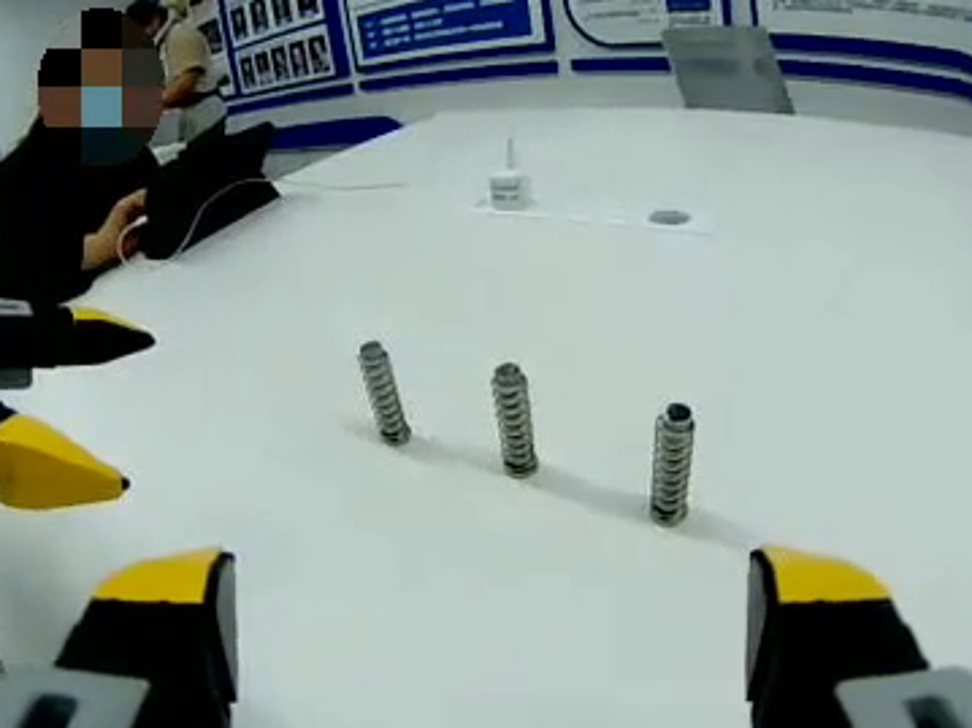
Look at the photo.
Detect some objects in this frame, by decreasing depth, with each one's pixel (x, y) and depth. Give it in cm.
1. gray chair: [729, 69]; 135.8 cm
2. black laptop: [215, 179]; 71.3 cm
3. small white bottle: [510, 190]; 58.4 cm
4. metal spring: [391, 420]; 29.0 cm
5. metal spring: [510, 385]; 24.0 cm
6. metal spring: [672, 450]; 20.4 cm

